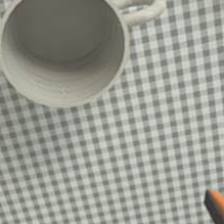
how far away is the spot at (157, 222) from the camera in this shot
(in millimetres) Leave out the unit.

477

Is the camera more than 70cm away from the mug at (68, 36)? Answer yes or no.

no

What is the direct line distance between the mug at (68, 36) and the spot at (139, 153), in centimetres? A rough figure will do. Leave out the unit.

15

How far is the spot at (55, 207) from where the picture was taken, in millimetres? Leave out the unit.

450

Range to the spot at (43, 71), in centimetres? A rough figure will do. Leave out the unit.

33

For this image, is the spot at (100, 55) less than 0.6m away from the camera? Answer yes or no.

yes

